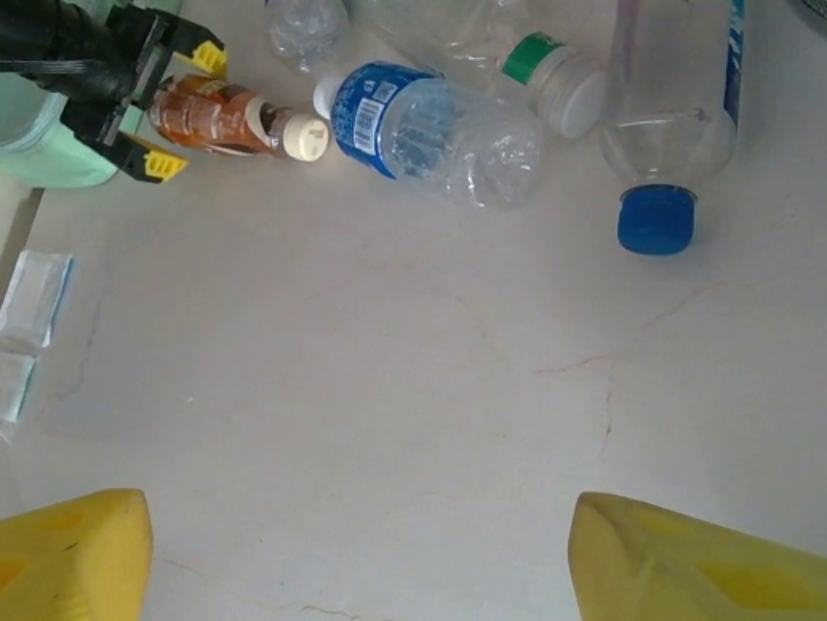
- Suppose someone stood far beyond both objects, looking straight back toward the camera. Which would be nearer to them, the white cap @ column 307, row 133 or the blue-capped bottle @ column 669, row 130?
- the white cap
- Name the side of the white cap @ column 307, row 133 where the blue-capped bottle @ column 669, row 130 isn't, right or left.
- left
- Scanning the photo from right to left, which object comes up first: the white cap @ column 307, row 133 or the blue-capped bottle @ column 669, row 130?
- the blue-capped bottle
